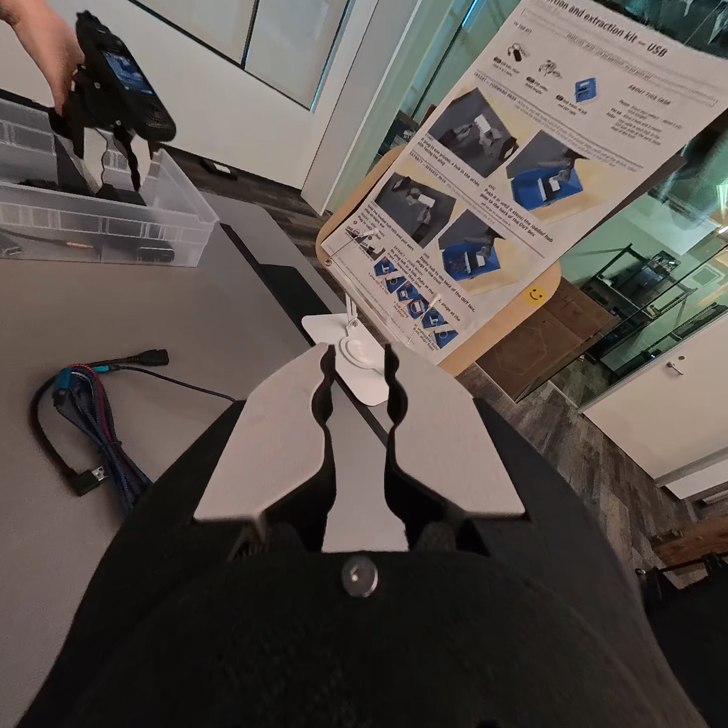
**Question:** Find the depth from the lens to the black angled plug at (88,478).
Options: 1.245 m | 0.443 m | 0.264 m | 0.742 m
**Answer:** 0.264 m

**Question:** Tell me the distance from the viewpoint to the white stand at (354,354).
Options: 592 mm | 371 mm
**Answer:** 592 mm

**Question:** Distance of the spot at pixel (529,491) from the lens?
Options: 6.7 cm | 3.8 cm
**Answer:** 6.7 cm

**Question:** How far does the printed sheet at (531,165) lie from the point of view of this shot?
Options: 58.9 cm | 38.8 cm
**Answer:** 38.8 cm

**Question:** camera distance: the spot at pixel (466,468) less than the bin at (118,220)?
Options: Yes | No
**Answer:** Yes

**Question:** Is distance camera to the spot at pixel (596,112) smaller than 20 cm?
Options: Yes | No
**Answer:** No

